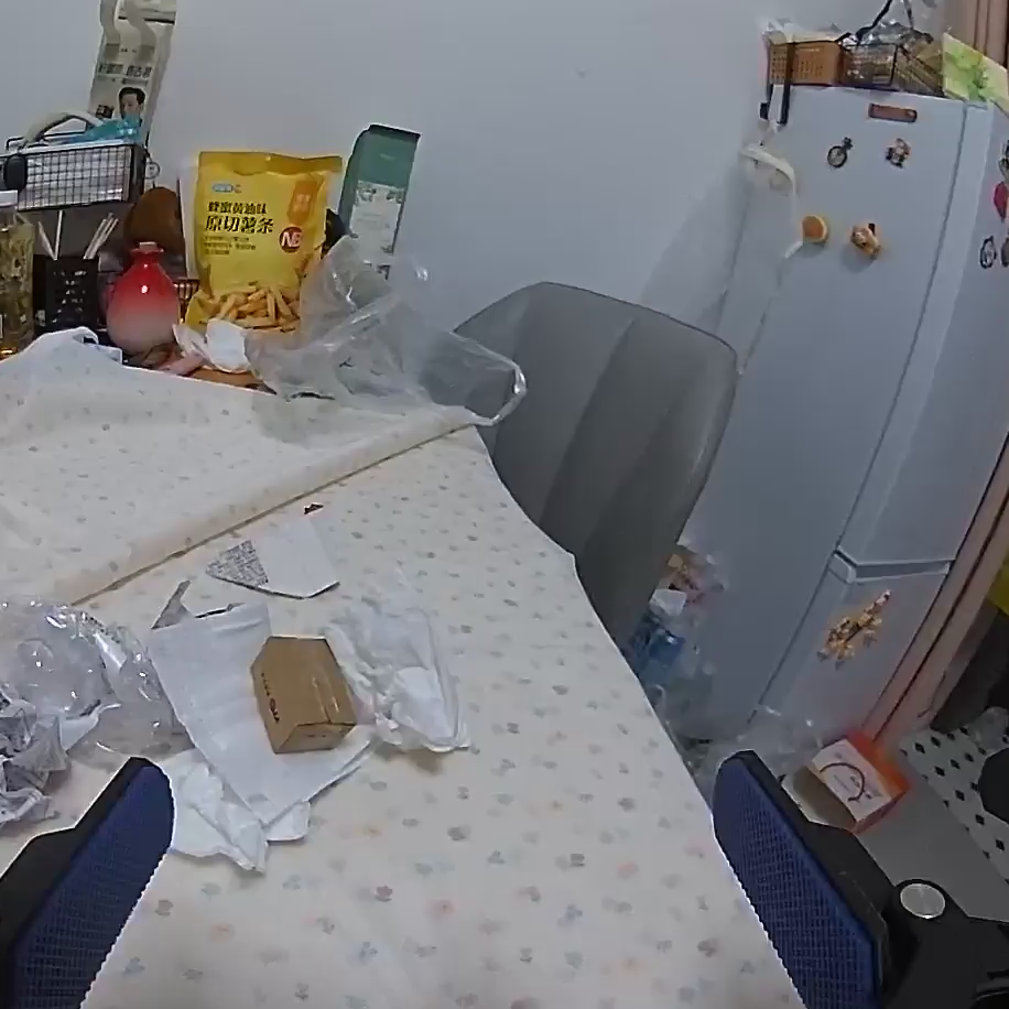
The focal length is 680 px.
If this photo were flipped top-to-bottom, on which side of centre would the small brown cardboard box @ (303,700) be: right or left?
left
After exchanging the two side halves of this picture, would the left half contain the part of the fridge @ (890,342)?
yes
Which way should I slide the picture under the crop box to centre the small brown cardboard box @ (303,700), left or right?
right
